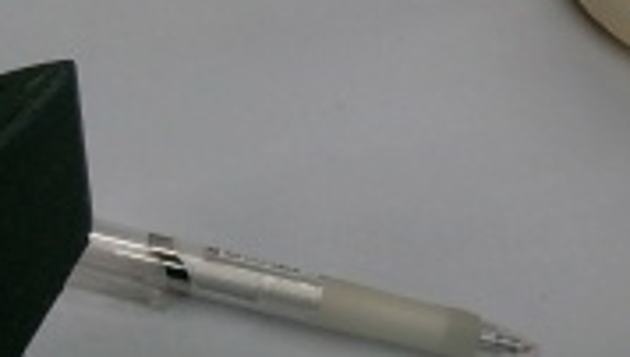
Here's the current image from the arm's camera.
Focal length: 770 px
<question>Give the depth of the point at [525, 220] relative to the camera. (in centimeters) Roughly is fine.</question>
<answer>About 21 centimeters.</answer>
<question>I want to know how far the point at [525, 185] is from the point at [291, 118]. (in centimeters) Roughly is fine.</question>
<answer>About 7 centimeters.</answer>
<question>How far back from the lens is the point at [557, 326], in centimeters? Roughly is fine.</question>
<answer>About 20 centimeters.</answer>
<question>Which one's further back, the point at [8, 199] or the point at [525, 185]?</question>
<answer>The point at [525, 185].</answer>
